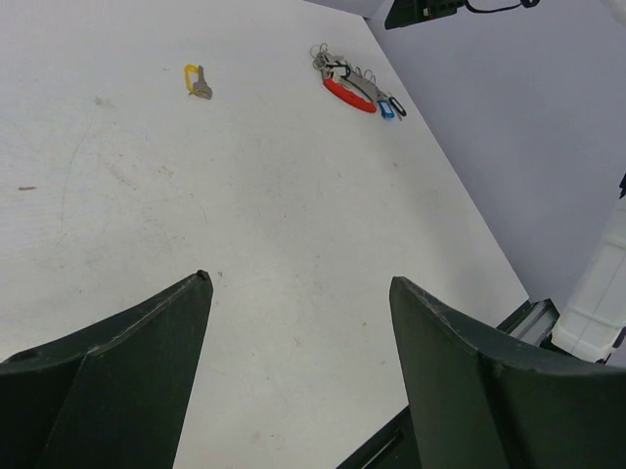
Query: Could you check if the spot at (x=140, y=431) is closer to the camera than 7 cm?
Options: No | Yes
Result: No
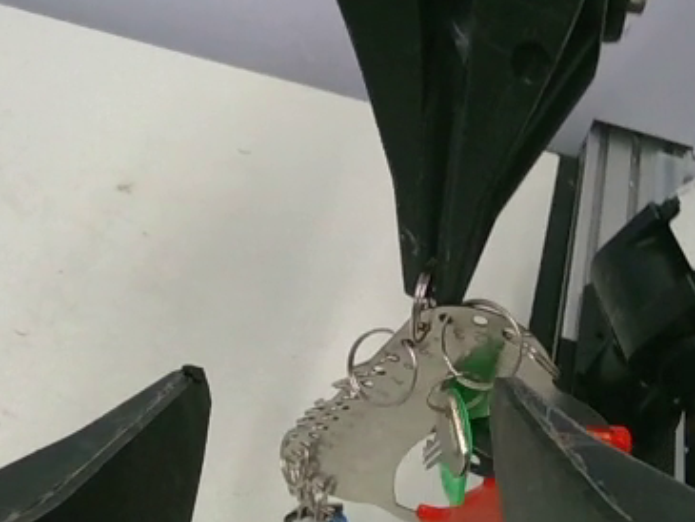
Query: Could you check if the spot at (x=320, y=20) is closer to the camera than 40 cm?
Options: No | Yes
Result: No
